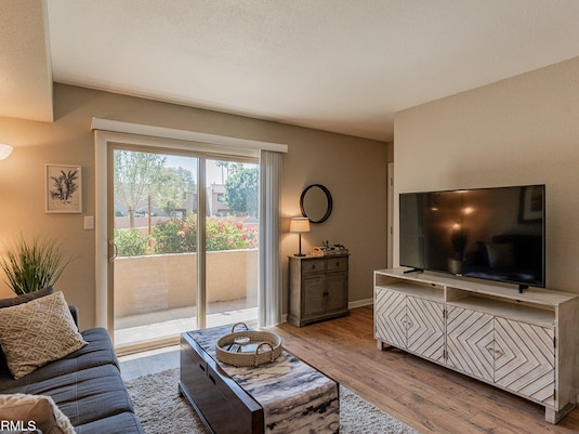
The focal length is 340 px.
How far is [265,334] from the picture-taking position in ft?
7.42

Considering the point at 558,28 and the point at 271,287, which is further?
the point at 271,287

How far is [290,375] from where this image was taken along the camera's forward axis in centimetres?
185

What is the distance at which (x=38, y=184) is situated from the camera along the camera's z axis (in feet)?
9.83

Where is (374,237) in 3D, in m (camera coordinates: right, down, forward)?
(1.34, 0.32, 5.18)

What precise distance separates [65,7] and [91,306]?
2.44m

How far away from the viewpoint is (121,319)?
342 cm

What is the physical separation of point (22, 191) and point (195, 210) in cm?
148

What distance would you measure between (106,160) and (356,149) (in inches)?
129

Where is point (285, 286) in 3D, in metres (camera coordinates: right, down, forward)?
(-0.05, 0.90, 4.35)

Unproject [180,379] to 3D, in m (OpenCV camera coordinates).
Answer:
(-0.82, 1.23, 2.59)

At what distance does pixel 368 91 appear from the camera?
320cm

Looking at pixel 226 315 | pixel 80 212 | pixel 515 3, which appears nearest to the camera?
pixel 515 3

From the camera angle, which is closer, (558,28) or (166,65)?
(558,28)

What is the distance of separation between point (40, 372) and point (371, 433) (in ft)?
6.53

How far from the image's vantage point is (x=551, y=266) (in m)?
2.54

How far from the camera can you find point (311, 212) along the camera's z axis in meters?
4.58

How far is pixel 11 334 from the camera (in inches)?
81.3

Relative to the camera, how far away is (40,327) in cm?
216

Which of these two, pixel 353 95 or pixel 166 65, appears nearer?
pixel 166 65

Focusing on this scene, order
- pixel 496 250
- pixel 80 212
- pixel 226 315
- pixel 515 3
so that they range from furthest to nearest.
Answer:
pixel 226 315 → pixel 80 212 → pixel 496 250 → pixel 515 3

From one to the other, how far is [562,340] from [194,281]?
3.28 meters

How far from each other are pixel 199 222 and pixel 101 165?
1.09m
